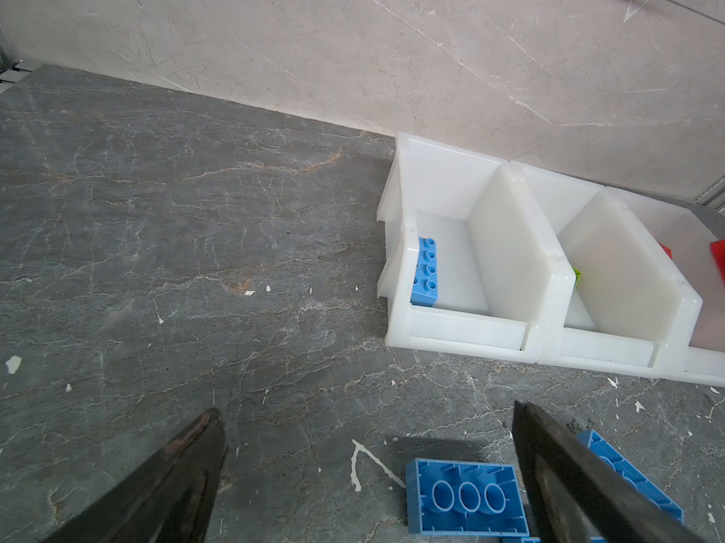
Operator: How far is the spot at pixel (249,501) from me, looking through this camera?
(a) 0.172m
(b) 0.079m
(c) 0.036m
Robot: a
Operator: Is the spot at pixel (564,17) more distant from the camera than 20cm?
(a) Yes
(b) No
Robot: a
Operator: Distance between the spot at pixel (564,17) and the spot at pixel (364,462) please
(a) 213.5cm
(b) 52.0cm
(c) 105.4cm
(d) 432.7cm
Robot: b
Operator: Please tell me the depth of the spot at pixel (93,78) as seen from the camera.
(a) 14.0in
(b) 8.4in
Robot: a
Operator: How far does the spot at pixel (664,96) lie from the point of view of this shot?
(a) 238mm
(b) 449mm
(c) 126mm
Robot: b
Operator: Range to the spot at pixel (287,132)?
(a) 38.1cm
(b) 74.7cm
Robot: a
